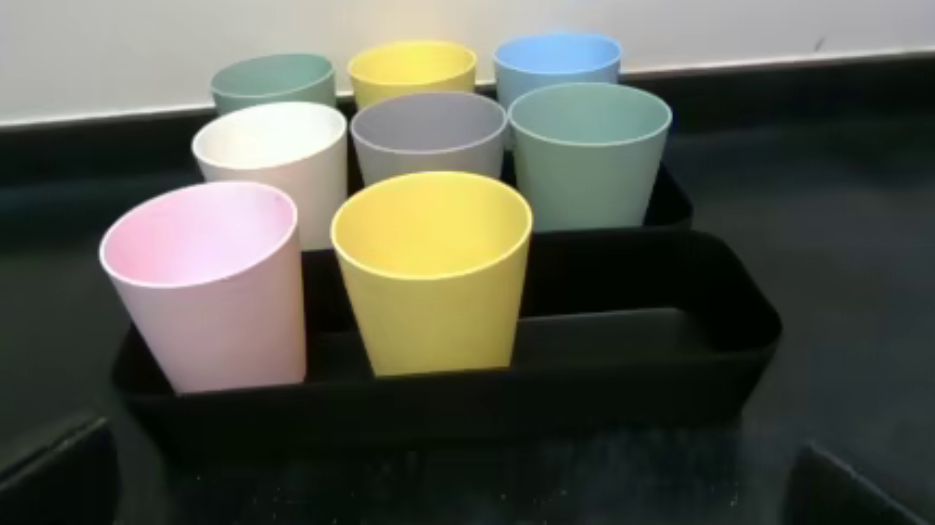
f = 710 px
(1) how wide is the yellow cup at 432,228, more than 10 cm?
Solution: No.
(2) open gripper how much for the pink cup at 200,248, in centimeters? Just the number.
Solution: 6.3
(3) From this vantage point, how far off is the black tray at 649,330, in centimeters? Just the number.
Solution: 32.7
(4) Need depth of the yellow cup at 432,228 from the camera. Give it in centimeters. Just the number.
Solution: 28.3
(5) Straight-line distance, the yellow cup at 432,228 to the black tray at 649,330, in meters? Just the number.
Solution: 0.120
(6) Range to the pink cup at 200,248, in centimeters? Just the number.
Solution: 28.2
